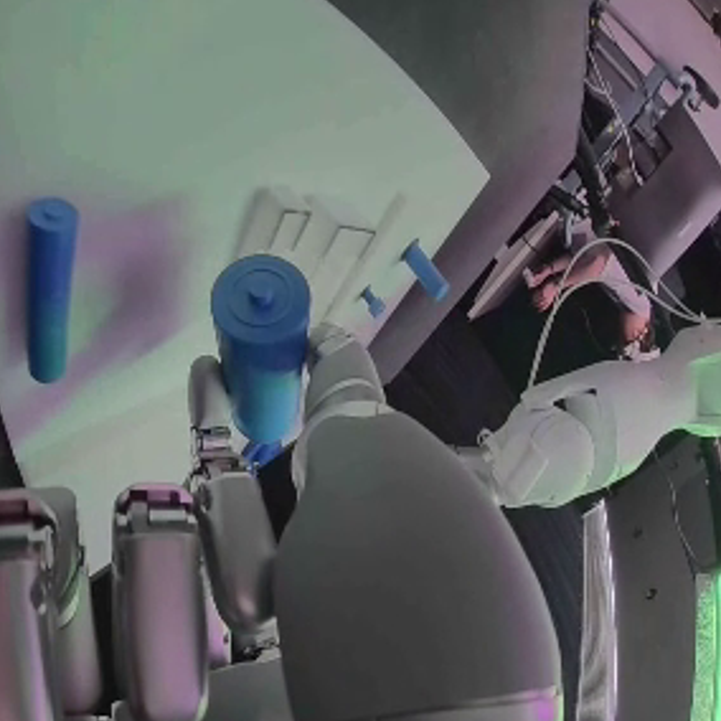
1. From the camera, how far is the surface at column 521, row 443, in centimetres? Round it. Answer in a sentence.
The surface at column 521, row 443 appears at a camera distance of 33 centimetres.
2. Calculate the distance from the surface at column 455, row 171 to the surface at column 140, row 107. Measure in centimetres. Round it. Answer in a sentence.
The estimated distance from the surface at column 140, row 107 to the surface at column 455, row 171 is 24 centimetres.
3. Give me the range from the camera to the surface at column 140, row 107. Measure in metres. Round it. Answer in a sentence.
Relative to the camera, the surface at column 140, row 107 sits at a depth of 0.08 metres.
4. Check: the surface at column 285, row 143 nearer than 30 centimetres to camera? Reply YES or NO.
YES.
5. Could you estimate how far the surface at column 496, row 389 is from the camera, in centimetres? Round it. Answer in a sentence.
Seen from the camera, the surface at column 496, row 389 lies at a depth of 240 centimetres.
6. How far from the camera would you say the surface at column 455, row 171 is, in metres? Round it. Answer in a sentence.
Relative to the camera, the surface at column 455, row 171 sits at a depth of 0.27 metres.
